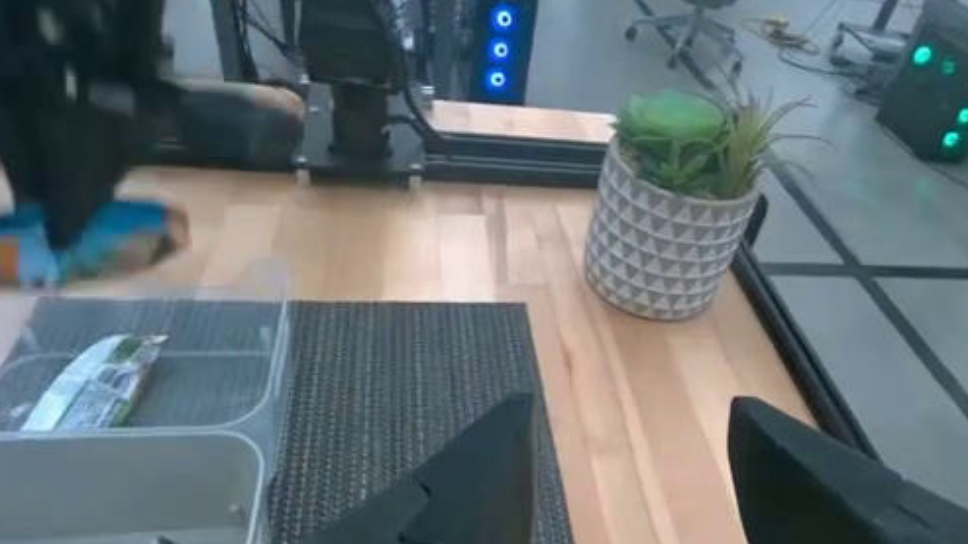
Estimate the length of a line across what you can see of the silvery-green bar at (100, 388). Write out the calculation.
Real size ≈ 4.3 cm
Opposite edges: (69, 365), (130, 410)
Size in pixels = √((130 − 69)² + (410 − 365)²) = 76 px
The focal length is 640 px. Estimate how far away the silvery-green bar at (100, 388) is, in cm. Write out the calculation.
Depth = focal length × real size ÷ size in pixels = 640 × 4.3 ÷ 76 = 36.2 cm
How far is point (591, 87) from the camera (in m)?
2.92
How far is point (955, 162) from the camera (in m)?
3.20
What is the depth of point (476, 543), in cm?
7.0
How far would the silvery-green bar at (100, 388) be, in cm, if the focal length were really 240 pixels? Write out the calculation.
Depth = focal length × real size ÷ size in pixels = 240 × 4.3 ÷ 76 = 13.6 cm
